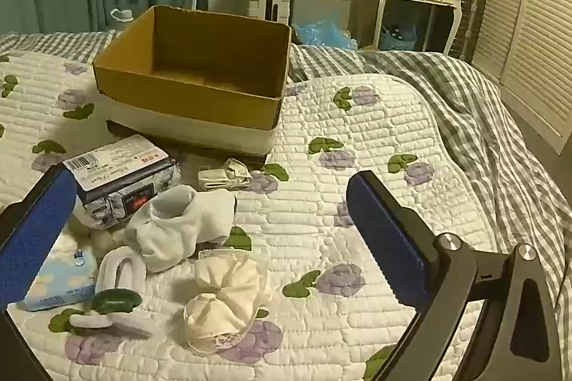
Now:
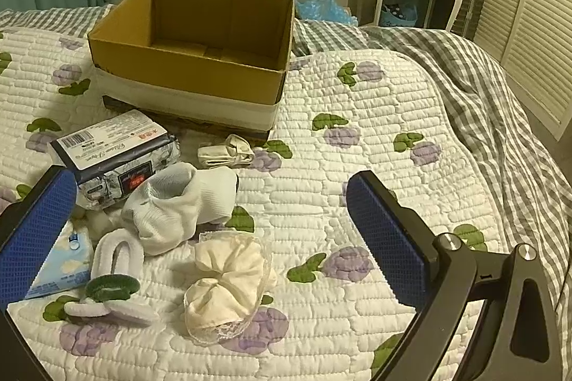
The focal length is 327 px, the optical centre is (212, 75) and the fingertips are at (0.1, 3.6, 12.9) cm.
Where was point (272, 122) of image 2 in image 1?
[269, 146]
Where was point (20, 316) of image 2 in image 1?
[27, 327]
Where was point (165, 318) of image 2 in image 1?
[166, 331]
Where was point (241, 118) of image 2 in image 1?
[240, 143]
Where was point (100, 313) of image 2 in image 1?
[104, 324]
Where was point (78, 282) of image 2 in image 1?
[83, 296]
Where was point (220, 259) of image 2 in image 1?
[218, 275]
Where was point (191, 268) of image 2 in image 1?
[191, 284]
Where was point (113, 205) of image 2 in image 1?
[116, 224]
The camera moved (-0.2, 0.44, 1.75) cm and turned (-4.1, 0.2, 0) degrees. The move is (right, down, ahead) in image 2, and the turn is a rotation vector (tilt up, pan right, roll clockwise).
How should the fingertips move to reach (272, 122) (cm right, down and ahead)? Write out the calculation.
Same point in image 1: (269, 146)
Lens distortion: small
With the camera's turn undone = (269, 146) rotated by (4.1, -0.2, 0) degrees = (267, 122)
Disparity in x = 267 - 272 = -5 px, too small to triangulate
Estimated depth: about 35.9 cm
Right of the camera = (x - centre x) * depth / focal length = (272 - 212) * 35.9 / 327 = 6.6 cm
Down from the camera = (y - centre y) * depth / focal length = (122 - 75) * 35.9 / 327 = 5.2 cm
From the fingertips = (right, down, depth) - fingertips = (6.6, 5.2, 35.9) - (0.1, 3.6, 12.9) = (6.5, 1.6, 23.0) cm
Between the fingers? no
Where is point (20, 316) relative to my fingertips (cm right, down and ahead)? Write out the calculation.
Same point in image 1: (27, 327)
Lens distortion: too large to triangulate
Estimated depth: about 17.2 cm
Right of the camera: about -15.3 cm
Down from the camera: about 19.2 cm
From the fingertips = (right, down, depth) - fingertips = (-15.3, 19.2, 17.2) - (0.1, 3.6, 12.9) = (-15.4, 15.6, 4.3) cm
Between the fingers? no
